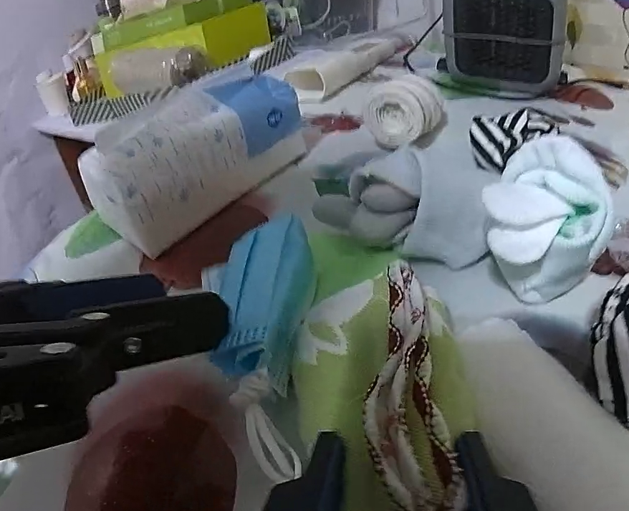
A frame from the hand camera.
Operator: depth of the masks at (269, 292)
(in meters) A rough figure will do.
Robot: About 0.15 m from the camera.
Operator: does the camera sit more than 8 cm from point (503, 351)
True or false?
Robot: true
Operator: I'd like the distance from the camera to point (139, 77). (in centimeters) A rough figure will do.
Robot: Point (139, 77) sits about 51 cm away.
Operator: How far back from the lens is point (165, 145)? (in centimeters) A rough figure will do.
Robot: Around 25 cm.
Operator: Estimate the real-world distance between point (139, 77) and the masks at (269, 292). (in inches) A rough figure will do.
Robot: About 19 in, straight-line.
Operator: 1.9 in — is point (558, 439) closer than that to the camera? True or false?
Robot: false
